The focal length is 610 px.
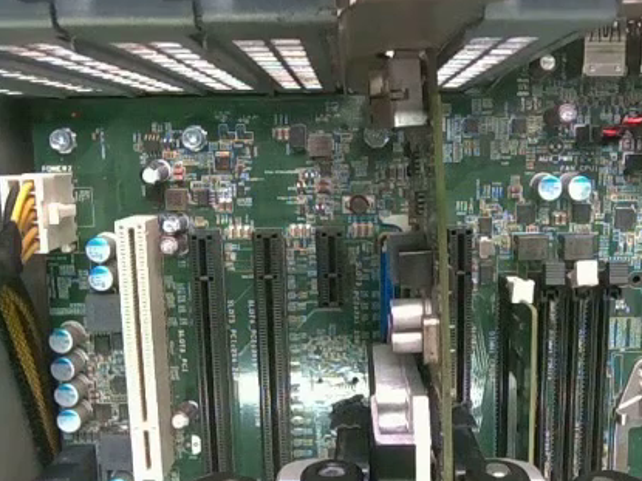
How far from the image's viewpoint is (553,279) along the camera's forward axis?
0.596 feet

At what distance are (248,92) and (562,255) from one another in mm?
115

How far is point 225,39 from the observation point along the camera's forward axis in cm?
10.2

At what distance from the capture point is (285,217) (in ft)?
0.667

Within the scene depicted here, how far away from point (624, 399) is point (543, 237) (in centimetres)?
6.6

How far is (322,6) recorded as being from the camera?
89 millimetres

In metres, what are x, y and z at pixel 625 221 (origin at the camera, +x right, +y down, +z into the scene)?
(0.103, -0.006, 0.196)

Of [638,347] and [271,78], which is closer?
[271,78]

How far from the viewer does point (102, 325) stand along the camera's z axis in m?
0.208

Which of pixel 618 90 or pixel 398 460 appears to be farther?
pixel 618 90

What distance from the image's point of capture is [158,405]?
0.203 m

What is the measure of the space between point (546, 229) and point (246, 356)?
110 mm

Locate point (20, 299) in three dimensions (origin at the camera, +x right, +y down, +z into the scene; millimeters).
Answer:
(-90, 18, 193)

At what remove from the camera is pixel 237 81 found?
165mm

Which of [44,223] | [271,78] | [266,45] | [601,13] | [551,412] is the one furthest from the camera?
[551,412]

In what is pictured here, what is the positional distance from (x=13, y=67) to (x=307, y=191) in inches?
3.73

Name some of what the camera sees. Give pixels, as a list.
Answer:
- gpu (437, 243)

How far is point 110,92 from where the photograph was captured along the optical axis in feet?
0.612
